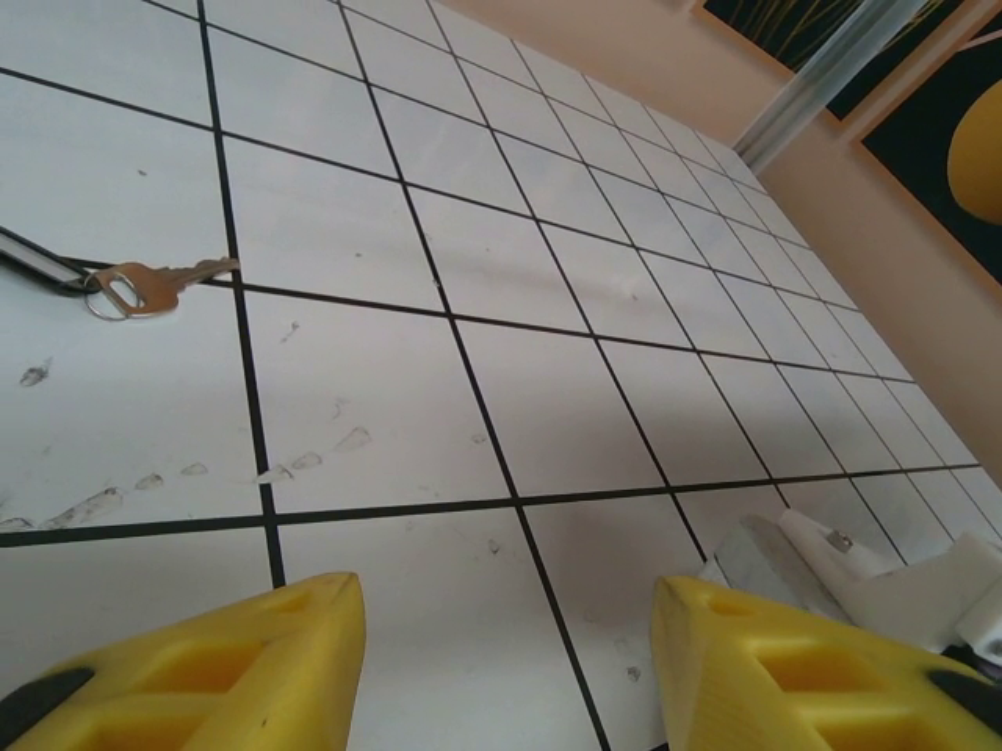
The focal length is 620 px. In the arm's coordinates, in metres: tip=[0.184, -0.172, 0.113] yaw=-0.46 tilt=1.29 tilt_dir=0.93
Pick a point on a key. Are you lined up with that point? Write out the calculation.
Key: pixel (158, 288)
Going straight down, the gripper lands: below the image
Offset right in the image ≈ -0.081 m
Offset up in the image ≈ 0.137 m
Image right, in the arm's axes = (cos(yaw), sin(yaw)) = (cos(-0.46), sin(-0.46)) = (0.896, -0.444)
Image up, in the arm's axes = (-sin(yaw), cos(yaw)) = (0.444, 0.896)
Move = offset right × image right + offset up × image up = -0.081 × (0.896, -0.444) + 0.137 × (0.444, 0.896) = (-0.012, 0.159) m
Target = tip + move = (0.184, -0.172) + (-0.012, 0.159) = (0.172, -0.013) m
Distance to move = √((-0.012)² + 0.159²) = 0.159 m
Lined up (within 0.02 m)? 0.159 ≥ 0.02, so no
